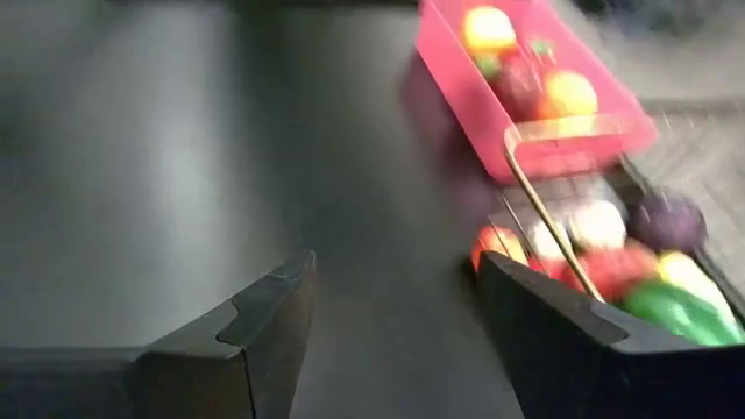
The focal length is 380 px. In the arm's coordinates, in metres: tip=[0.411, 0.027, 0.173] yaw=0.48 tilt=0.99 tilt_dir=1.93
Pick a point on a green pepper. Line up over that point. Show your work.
Green pepper: at (660, 303)
Spot straight below the gripper: (337, 388)
Error right in the image ≈ 0.223 m
Error up in the image ≈ 0.054 m
Image right, in the arm's axes = (cos(yaw), sin(yaw)) = (cos(0.48), sin(0.48)) = (0.887, 0.462)
Image up, in the arm's axes = (-sin(yaw), cos(yaw)) = (-0.462, 0.887)
Move = error right × image right + error up × image up = 0.223 × (0.887, 0.462) + 0.054 × (-0.462, 0.887) = (0.173, 0.151) m
Goal = tip + move = (0.411, 0.027) + (0.173, 0.151) = (0.584, 0.178) m
Length of the move = √(0.173² + 0.151²) = 0.230 m
Lined up to begin with (within 0.02 m)? 0.230 ≥ 0.02, so no
